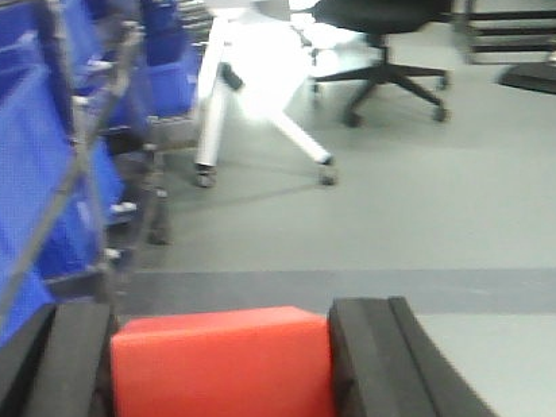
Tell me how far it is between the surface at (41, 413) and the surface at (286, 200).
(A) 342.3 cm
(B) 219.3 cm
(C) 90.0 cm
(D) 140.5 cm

B

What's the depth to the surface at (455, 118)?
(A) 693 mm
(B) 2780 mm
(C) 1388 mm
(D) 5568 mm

B

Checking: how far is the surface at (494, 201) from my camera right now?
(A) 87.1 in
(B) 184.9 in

A

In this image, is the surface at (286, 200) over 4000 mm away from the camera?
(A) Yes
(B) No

B

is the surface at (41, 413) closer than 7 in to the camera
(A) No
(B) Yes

B

